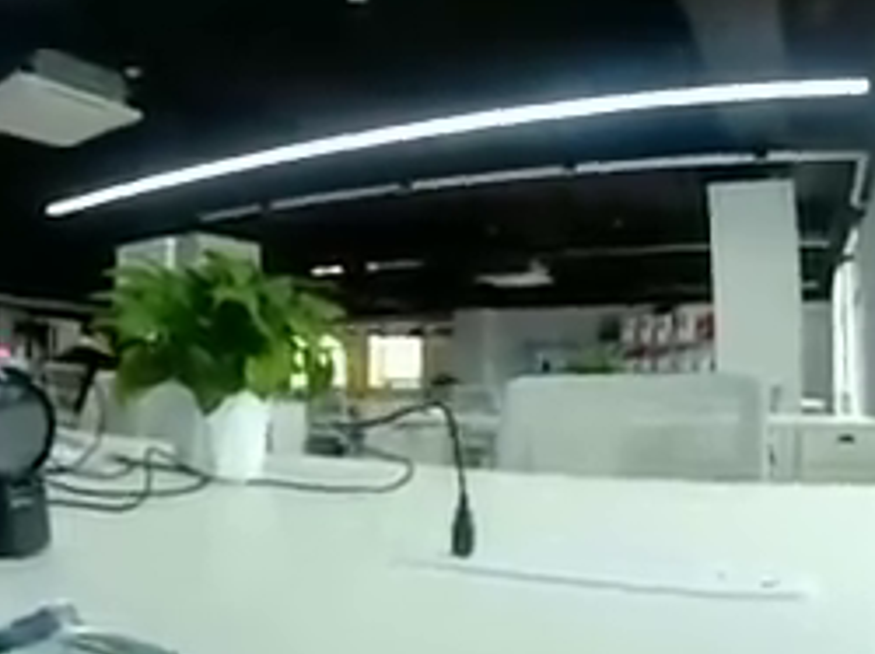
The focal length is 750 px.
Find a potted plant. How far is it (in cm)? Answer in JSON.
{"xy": [225, 330], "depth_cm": 96.2}
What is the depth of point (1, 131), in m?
4.107
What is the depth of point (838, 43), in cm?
311.8
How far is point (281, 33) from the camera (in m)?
3.522
